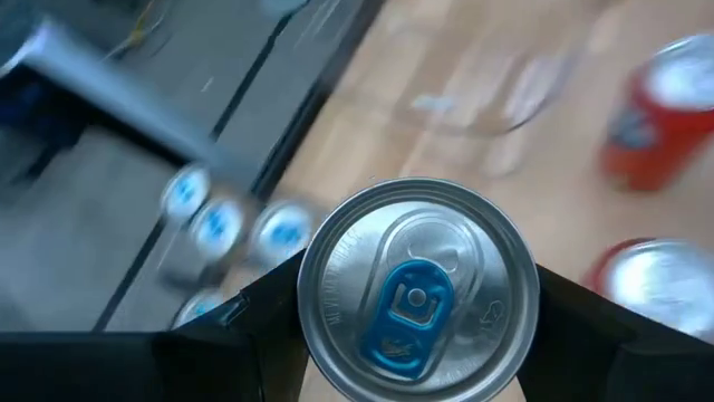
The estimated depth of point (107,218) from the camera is 2.00 m.
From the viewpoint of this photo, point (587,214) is 0.32 m away.
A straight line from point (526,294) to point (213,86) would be 2.24 m long.
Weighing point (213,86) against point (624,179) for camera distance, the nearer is point (624,179).
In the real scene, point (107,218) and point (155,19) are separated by 1.48 m, point to point.
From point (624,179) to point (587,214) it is 0.04 m.
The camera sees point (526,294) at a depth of 0.08 m.
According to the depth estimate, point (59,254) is 2.05 m from the camera.
